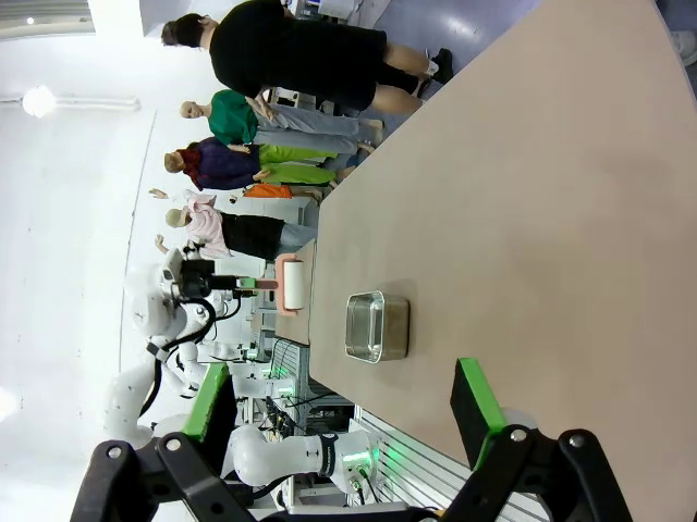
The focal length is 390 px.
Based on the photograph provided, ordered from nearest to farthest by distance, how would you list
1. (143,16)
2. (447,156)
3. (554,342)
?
1. (554,342)
2. (447,156)
3. (143,16)

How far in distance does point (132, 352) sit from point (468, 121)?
472.0 centimetres

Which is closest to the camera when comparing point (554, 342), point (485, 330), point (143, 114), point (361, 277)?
point (554, 342)

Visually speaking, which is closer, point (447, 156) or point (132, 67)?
point (447, 156)

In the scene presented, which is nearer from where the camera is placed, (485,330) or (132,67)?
(485,330)

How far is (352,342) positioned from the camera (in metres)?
0.804

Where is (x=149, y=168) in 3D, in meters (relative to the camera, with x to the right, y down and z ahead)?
(-2.558, -1.263, 4.499)

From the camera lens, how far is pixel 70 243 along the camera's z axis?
13.136ft

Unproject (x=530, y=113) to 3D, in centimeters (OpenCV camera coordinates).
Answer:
(22.3, -19.0, 43.0)

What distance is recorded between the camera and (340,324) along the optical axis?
102.1 cm

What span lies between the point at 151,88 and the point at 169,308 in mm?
4770

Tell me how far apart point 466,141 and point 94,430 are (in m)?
5.123

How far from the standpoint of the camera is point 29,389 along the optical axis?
354.4 cm

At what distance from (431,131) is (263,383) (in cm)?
182.1

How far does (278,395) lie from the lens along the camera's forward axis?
2.111 metres

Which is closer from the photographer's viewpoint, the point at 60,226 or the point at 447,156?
the point at 447,156

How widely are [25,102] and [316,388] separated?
4493 mm

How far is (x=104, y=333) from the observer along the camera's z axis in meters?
4.058

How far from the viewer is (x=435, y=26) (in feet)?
7.812

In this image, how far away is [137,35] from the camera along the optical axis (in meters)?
3.294

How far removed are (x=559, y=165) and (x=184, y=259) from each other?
2.546ft

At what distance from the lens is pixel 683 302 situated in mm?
238

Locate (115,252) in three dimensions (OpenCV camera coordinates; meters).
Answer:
(-2.850, -0.171, 4.236)
